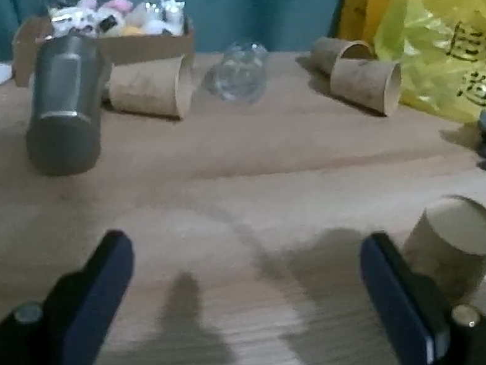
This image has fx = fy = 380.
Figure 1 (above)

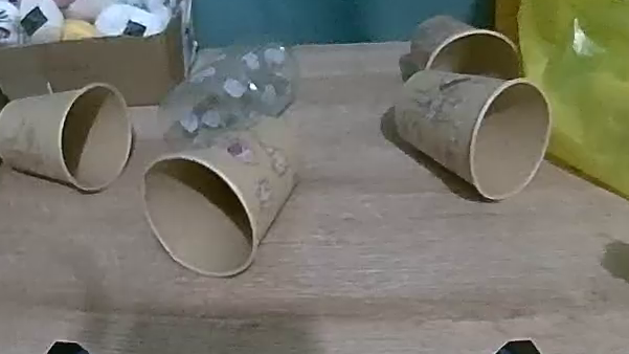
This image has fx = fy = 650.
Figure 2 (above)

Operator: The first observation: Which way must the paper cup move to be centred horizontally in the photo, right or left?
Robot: left
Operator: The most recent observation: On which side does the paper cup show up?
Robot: left
